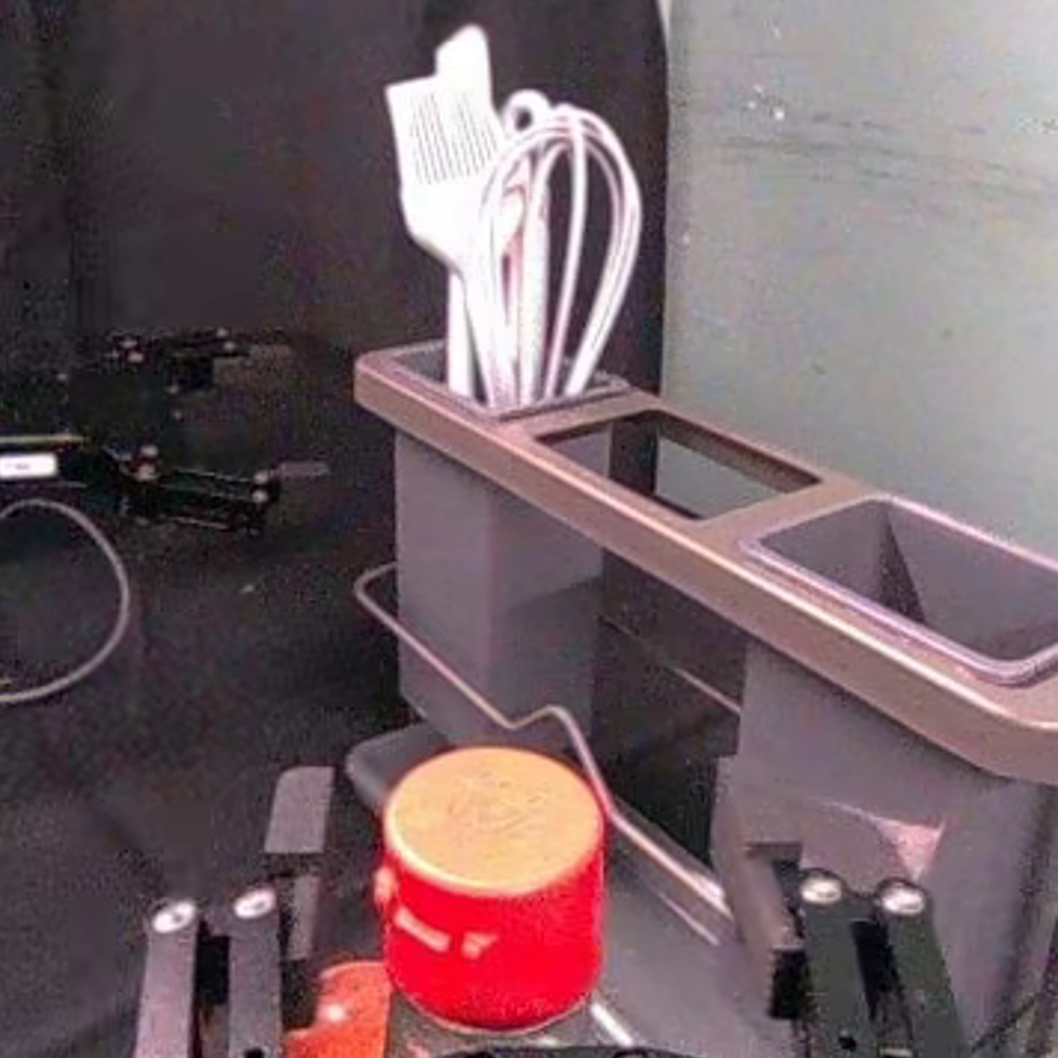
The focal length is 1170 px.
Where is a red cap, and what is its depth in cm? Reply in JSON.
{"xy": [491, 881], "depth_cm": 14.0}
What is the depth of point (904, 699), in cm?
20.8
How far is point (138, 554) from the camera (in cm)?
57.7
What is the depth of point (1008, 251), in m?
0.76
